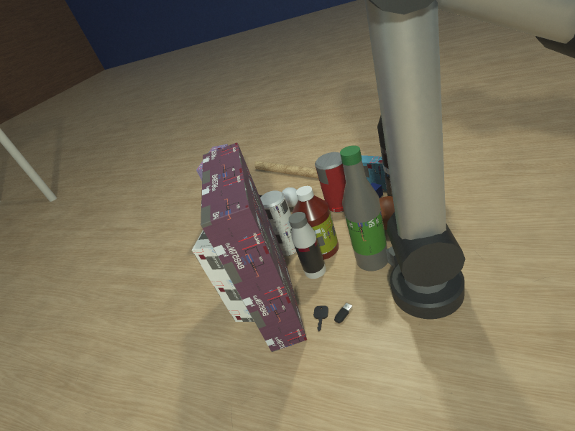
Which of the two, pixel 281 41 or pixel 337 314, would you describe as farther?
pixel 281 41

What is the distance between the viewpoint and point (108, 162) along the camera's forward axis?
5.037 ft

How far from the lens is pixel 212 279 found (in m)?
0.571

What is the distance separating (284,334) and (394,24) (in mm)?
434

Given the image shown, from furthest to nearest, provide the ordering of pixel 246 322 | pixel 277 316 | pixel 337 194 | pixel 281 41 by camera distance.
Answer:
pixel 281 41 > pixel 337 194 > pixel 246 322 > pixel 277 316

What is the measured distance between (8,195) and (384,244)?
170.1 centimetres

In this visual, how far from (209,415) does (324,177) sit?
476 millimetres

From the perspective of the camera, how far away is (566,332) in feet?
1.523

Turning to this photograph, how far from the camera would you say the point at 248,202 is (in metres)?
0.421

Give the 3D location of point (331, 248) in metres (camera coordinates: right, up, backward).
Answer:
(0.085, -0.063, -0.689)

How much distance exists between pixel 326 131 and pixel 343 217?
1.521 ft

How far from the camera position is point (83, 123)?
7.526ft

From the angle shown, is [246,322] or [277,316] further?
[246,322]

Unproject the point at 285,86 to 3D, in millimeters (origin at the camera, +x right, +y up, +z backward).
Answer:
(-8, 602, -1663)

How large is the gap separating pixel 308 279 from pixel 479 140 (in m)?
0.558

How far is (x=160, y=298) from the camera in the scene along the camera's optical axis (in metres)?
0.746

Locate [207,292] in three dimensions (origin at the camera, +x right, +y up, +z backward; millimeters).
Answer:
(-162, -156, -719)

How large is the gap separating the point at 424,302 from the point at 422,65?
333mm

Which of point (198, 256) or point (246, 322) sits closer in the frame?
point (198, 256)

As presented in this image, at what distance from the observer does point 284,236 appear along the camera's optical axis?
0.701 metres

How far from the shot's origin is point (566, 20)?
12.77 inches

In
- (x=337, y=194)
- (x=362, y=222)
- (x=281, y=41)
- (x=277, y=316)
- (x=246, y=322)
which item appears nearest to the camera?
(x=277, y=316)

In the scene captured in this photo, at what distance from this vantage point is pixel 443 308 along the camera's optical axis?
1.687 feet
